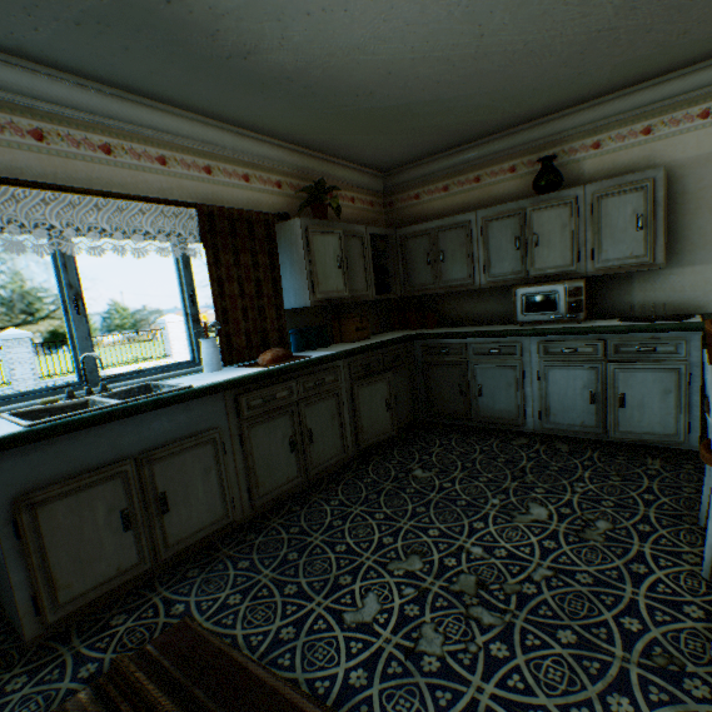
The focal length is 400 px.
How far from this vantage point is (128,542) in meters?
2.31

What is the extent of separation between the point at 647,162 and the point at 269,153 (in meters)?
3.57

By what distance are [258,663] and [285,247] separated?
3.31 metres

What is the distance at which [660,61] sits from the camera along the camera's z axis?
329 centimetres

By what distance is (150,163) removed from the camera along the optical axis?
10.3 ft

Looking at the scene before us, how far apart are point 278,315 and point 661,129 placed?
3.92 metres

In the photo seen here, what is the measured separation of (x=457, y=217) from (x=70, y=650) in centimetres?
475

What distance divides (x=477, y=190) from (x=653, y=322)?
94.1 inches

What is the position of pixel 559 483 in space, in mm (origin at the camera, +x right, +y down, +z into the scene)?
(1597, 1004, 3121)

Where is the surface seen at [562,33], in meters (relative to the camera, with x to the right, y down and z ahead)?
(1.39, -2.18, 2.77)

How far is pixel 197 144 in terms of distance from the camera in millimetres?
3396

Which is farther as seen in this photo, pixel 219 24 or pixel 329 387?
pixel 329 387

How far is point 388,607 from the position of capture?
6.67ft

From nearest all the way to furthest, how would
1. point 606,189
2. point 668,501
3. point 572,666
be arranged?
point 572,666
point 668,501
point 606,189

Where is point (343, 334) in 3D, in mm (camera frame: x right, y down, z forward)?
(-145, -237, 4600)

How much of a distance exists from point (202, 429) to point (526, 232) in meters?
3.54

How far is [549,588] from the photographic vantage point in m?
2.05

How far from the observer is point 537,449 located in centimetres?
381

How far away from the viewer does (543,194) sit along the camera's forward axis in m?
4.10

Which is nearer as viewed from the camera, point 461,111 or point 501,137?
point 461,111

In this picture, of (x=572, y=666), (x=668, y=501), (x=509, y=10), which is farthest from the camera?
(x=668, y=501)

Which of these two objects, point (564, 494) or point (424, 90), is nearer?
point (564, 494)

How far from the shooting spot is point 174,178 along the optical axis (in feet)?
10.8
